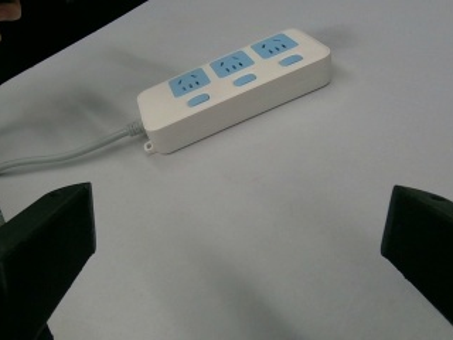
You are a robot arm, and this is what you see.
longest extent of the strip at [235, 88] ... 6.4 inches
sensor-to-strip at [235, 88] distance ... 9.9 inches
